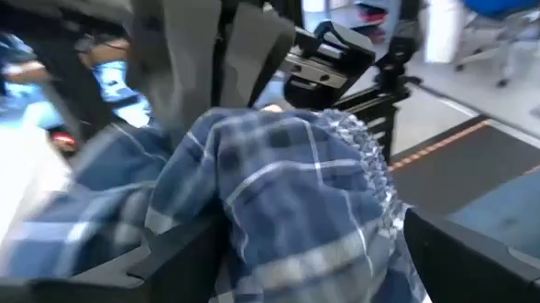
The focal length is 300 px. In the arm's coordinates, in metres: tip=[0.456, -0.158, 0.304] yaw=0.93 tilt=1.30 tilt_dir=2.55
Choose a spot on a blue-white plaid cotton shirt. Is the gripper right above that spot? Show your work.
Blue-white plaid cotton shirt: pixel (287, 211)
Spot straight below the gripper: (317, 219)
Gap right in the image: about -0.007 m
Gap up in the image: about -0.014 m (as if seen from straight overhead; perspective puts the point's pixel above the landing spot)
Image right, in the arm's axes = (cos(yaw), sin(yaw)) = (cos(0.93), sin(0.93)) = (0.598, 0.802)
Image up, in the arm's axes = (-sin(yaw), cos(yaw)) = (-0.802, 0.598)
Move = gap right * image right + gap up * image up = -0.007 * (0.598, 0.802) + (-0.014) * (-0.802, 0.598) = (0.007, -0.014) m
Goal = tip + move = (0.456, -0.158) + (0.007, -0.014) = (0.463, -0.172) m
Distance to move = sqrt(0.007^2 + (-0.014)^2) = 0.016 m
Lined up (within 0.02 m)? 0.016 < 0.02, so yes
